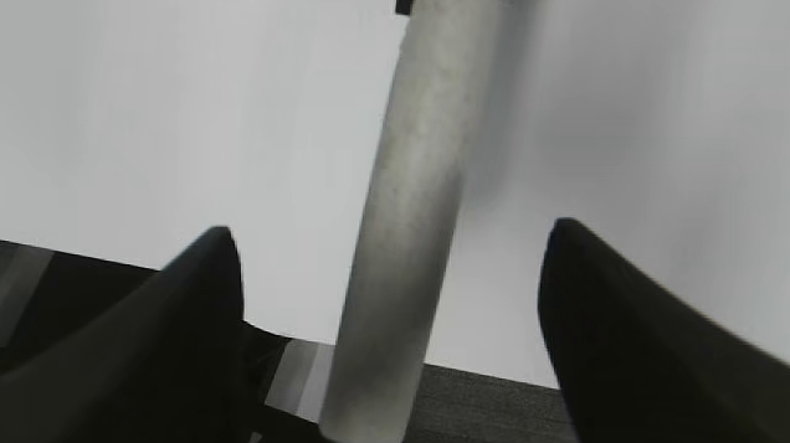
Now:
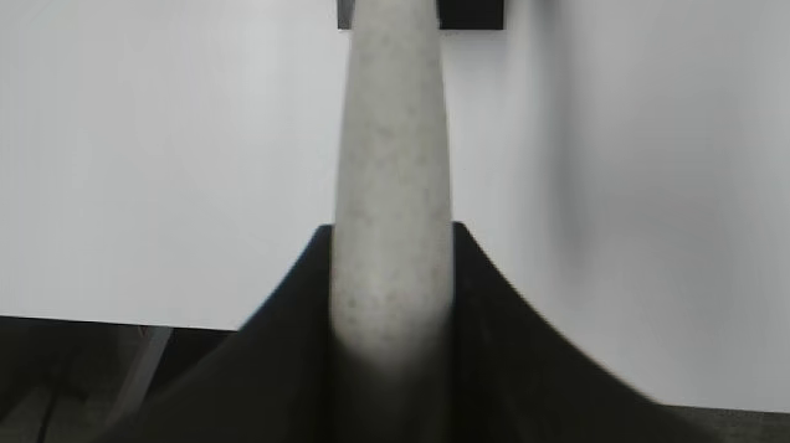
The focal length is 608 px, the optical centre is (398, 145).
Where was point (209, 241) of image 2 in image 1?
[138, 172]
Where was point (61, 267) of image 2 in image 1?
out of view
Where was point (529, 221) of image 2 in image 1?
[511, 205]
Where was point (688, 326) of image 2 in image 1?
hidden
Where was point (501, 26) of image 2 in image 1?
out of view
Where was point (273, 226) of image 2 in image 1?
[219, 167]
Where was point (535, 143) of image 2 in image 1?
[538, 125]
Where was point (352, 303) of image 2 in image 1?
moved
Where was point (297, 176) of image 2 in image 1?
[255, 117]
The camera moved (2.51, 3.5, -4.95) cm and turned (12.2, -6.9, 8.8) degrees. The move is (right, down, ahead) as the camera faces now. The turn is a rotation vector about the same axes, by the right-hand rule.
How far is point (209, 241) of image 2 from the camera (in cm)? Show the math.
Same point in image 1: (138, 172)
Lens distortion: small
Without the rotation = (138, 172) rotated by (-12.2, 6.9, -8.8) degrees = (229, 335)
Shift in y = 335 - 241 = 94 px
Pixels from centre = 335 - 145 = 190 px
Depth = (focal length × move down - pixels from centre × move ahead) / shift = (608 × 3.5 - 190 × (-4.95)) / 94 = (2128 - (-940.5)) / 94 = 3068.5 / 94 = 32.6 cm
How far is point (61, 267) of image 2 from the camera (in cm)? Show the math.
Same point in image 1: out of view, so can't triangulate
Depth ≈ 33.7 cm
